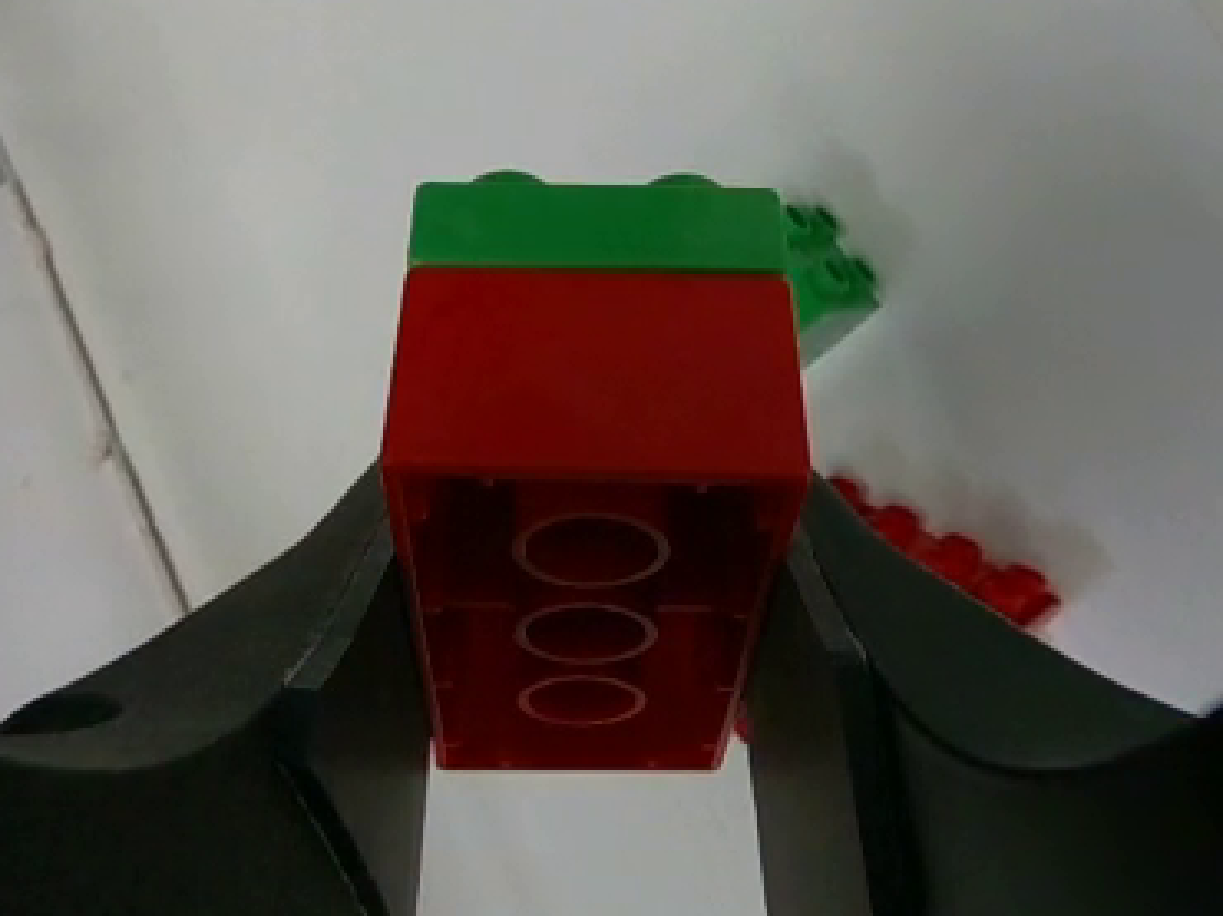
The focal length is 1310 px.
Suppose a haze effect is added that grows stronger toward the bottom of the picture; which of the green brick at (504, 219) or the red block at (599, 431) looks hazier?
The red block
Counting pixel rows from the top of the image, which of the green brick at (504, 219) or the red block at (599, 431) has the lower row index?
The green brick
